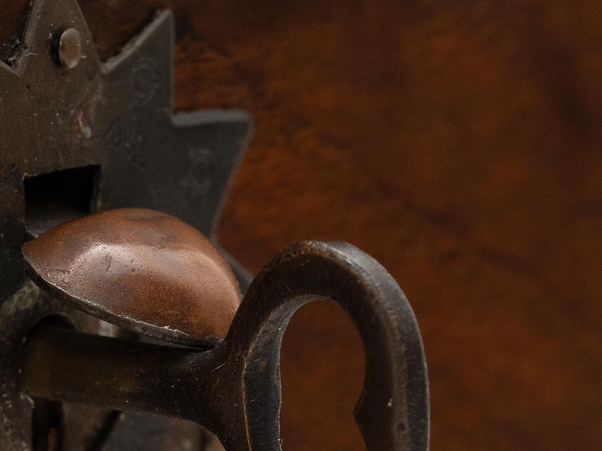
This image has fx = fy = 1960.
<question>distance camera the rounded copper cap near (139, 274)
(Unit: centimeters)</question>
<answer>around 15.9 cm</answer>
